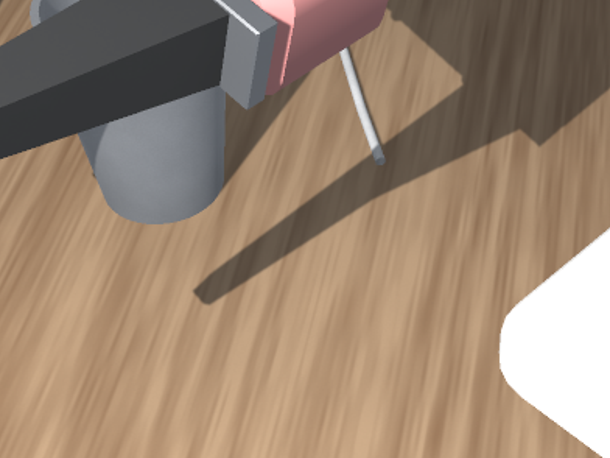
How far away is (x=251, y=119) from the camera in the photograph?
20.83 inches

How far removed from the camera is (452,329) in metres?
0.441

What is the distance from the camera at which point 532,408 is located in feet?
1.359

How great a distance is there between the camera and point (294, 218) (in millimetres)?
485

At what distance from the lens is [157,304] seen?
18.04 inches
